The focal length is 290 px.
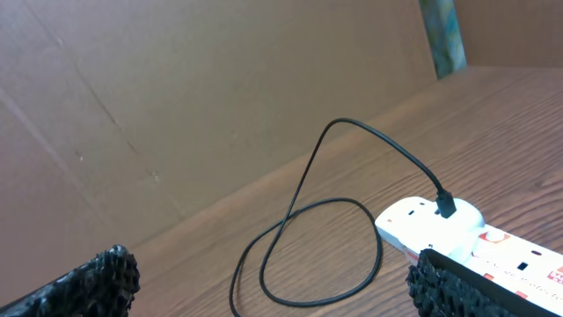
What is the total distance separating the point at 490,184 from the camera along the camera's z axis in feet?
1.094

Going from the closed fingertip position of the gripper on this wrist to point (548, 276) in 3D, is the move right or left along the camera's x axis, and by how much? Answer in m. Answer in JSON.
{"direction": "right", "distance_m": 0.195}

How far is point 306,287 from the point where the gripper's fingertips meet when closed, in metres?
0.262

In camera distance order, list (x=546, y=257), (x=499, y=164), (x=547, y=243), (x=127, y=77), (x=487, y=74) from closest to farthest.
(x=546, y=257) < (x=547, y=243) < (x=499, y=164) < (x=127, y=77) < (x=487, y=74)

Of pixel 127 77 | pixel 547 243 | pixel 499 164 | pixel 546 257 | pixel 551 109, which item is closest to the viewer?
pixel 546 257

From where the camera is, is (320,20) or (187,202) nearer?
(320,20)

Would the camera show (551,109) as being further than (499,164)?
Yes

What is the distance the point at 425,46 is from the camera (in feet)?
2.074

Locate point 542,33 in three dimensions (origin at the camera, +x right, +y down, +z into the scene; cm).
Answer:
(45.1, -21.1, 48.4)

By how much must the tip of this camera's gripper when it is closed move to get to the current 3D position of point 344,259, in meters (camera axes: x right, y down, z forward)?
(0.078, 0.086, 0.243)

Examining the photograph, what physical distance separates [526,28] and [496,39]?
0.063 meters

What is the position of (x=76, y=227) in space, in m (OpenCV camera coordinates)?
(-0.435, 0.152, 0.610)

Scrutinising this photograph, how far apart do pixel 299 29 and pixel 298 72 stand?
0.084m

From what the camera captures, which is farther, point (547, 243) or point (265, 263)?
point (265, 263)

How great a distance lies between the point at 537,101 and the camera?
1.411 ft

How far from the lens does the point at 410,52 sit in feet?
2.066

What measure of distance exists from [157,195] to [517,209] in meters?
0.610

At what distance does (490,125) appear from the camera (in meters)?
0.430

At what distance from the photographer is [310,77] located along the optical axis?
0.607 metres

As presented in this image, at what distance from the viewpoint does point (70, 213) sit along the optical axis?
59.9 centimetres

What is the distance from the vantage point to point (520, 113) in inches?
16.63

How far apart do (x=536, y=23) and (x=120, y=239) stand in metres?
0.909

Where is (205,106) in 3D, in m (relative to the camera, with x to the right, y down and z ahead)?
(-0.151, -0.103, 0.586)

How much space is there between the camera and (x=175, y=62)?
0.552 metres

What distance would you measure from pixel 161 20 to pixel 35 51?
0.229 meters

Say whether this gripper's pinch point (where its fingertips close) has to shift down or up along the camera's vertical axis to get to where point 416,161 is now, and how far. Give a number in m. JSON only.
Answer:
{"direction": "up", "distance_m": 0.031}

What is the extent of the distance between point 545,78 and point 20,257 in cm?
106.3
